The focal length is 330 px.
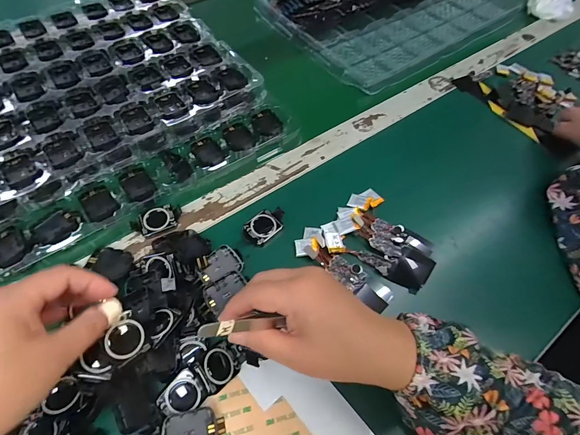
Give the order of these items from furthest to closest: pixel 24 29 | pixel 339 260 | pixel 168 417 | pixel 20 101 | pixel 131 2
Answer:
1. pixel 131 2
2. pixel 24 29
3. pixel 20 101
4. pixel 339 260
5. pixel 168 417

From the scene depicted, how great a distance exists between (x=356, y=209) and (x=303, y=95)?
1.163ft

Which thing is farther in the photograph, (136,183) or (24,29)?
(24,29)

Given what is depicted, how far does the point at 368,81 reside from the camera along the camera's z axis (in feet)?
1.742

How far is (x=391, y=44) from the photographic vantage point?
0.598 m

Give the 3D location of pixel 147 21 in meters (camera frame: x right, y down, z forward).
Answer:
(-0.226, -0.310, 0.509)

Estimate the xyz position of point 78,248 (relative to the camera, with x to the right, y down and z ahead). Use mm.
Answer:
(-228, 34, 346)

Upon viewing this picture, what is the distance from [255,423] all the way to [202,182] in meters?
0.260

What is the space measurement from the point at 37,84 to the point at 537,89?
2.464ft

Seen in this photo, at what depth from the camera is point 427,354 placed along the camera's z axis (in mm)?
237

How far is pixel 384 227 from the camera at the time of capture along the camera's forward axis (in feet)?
1.273

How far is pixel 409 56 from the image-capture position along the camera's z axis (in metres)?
0.578

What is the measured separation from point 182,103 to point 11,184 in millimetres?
212

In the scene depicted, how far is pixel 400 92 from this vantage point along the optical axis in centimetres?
52.9

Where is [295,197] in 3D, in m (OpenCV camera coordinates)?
(0.006, -0.024, 0.404)

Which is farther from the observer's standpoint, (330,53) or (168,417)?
(330,53)

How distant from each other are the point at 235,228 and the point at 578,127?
457 millimetres

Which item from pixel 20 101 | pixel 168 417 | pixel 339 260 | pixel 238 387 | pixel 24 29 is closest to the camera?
pixel 168 417

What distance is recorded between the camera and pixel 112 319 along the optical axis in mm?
234

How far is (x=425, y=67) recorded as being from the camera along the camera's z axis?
55.7cm

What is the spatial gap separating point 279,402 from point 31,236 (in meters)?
0.300

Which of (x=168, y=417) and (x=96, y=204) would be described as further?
(x=96, y=204)

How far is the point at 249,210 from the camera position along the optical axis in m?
0.385
